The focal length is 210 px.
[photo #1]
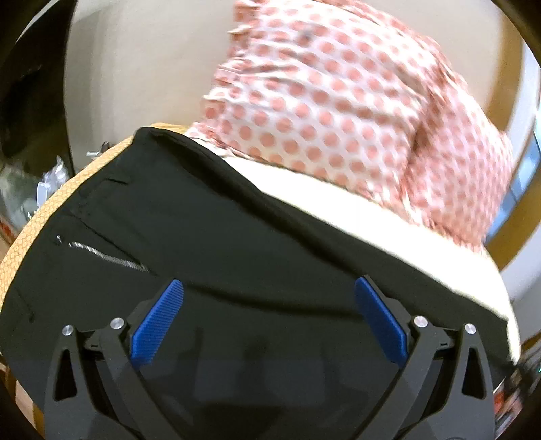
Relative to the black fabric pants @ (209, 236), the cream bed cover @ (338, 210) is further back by 13.0 cm.
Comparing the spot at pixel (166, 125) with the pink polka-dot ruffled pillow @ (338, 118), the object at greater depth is the spot at pixel (166, 125).
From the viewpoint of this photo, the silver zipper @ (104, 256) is 16.8 cm away.
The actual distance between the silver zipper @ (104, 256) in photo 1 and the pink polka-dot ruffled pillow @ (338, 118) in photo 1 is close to 41.4 cm.
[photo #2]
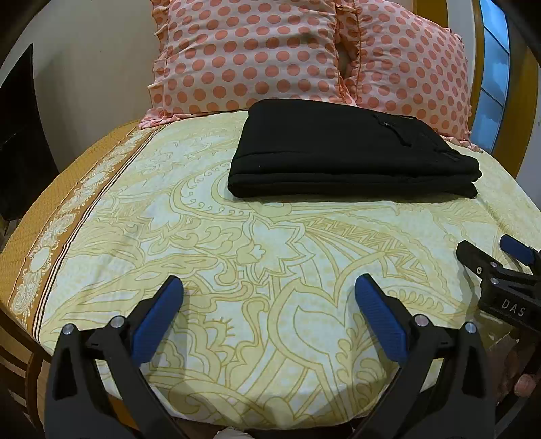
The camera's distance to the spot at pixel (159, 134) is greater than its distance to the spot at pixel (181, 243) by 18.8 cm.
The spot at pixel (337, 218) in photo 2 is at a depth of 15.6 cm.
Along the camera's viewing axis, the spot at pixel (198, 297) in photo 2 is 11.0 cm out.
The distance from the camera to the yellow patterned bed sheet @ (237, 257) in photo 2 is 13.1 cm.
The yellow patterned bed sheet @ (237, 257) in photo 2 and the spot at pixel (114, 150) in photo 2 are 36.7 cm apart.
